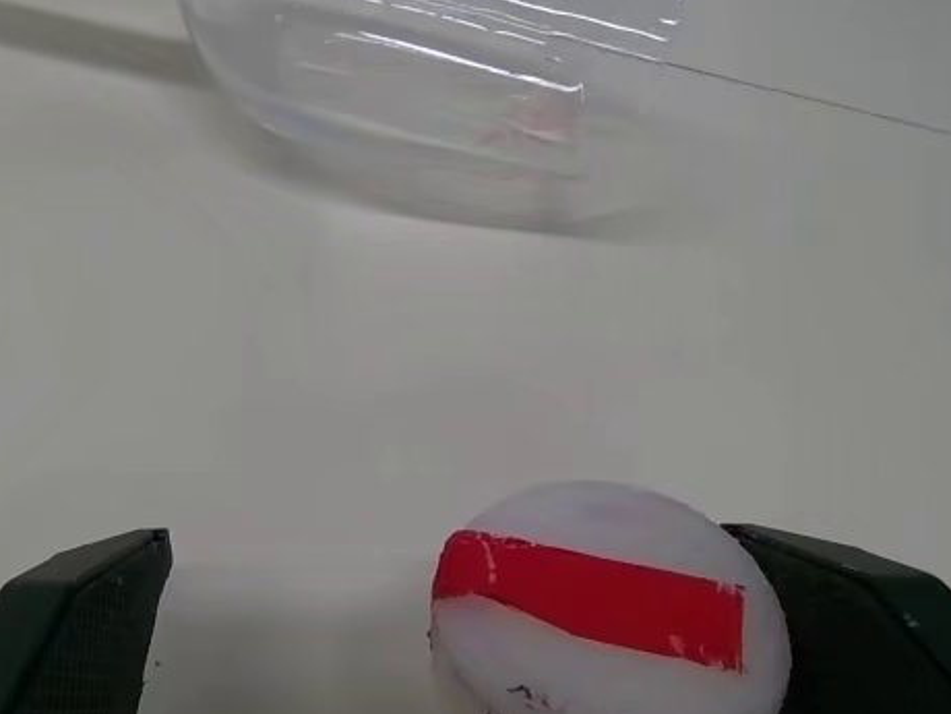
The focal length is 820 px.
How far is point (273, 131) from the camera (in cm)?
18.0
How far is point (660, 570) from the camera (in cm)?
8.1
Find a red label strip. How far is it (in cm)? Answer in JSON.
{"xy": [652, 611], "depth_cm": 7.8}
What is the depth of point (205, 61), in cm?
18.6
